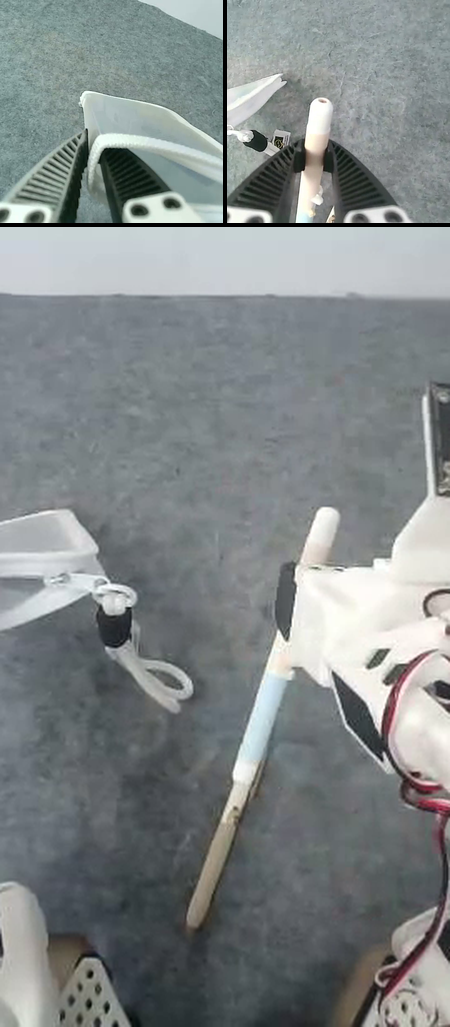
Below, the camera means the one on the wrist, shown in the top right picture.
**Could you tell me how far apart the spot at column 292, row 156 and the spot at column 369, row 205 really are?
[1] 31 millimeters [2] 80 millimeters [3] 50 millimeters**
3

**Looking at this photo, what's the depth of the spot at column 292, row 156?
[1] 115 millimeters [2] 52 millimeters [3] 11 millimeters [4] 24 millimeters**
1

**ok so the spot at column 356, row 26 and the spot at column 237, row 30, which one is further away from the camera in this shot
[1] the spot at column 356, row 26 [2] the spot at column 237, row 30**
2

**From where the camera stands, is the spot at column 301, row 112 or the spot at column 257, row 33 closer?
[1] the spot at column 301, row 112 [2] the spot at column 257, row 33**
1

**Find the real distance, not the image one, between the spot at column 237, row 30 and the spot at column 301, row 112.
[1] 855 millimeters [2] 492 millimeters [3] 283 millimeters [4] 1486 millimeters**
3

